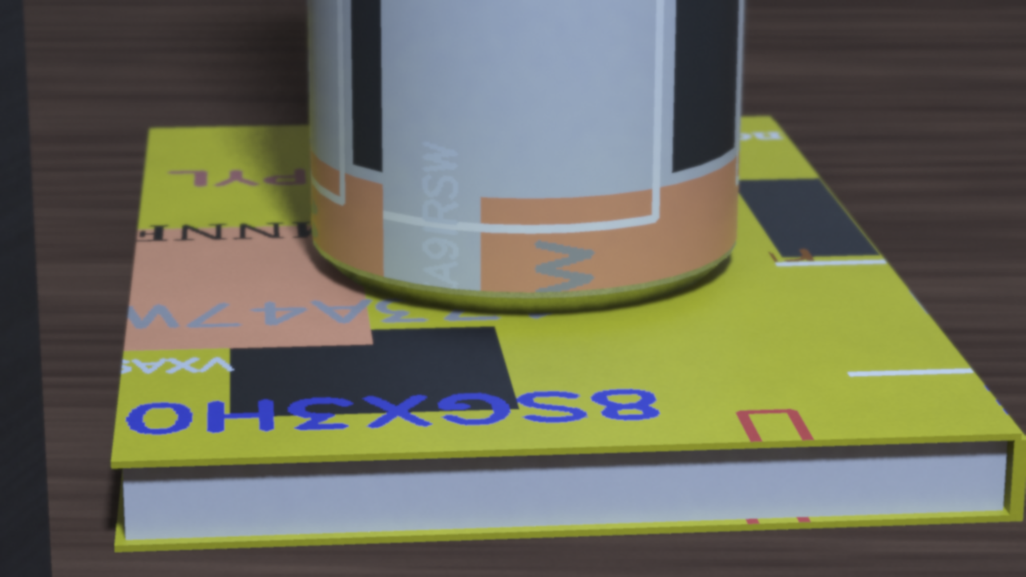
Prompt: How far is the book seen at (528, 404) from point (918, 323) (inches)?
Response: 2.9 inches.

Prompt: What's the camera's distance to the book seen at (528, 404) (inches)?
Response: 15.8 inches.

Prompt: Between point (402, 34) and point (889, 405), what's the distance (inches)?
Response: 3.8 inches.

Prompt: Say how far point (1021, 410) is from point (757, 212). Use inches.
Response: 3.1 inches.

